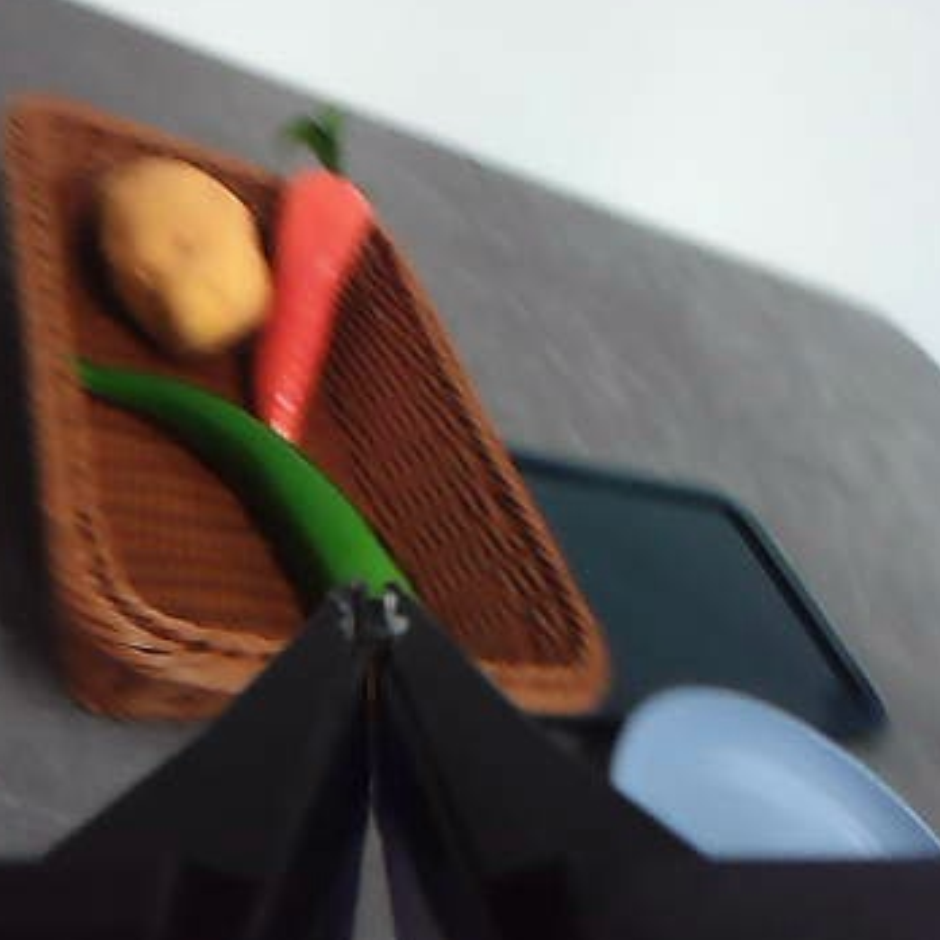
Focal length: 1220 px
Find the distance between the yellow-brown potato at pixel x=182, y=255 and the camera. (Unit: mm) 473 mm
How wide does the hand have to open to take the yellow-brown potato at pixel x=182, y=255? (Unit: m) 0.063 m
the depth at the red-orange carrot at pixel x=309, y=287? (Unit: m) 0.517 m
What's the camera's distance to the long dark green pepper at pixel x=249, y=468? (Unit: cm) 44.4 cm
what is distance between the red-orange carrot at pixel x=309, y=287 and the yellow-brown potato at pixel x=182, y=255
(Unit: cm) 6.5 cm
